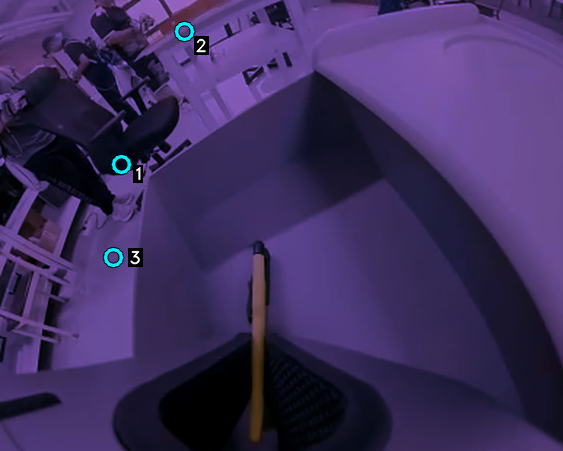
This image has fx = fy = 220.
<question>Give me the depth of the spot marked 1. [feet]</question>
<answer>3.4</answer>
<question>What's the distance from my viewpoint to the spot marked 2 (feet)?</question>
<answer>1.8</answer>
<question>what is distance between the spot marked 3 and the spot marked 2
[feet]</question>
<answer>5.0</answer>
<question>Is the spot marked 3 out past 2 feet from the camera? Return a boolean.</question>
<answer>True</answer>
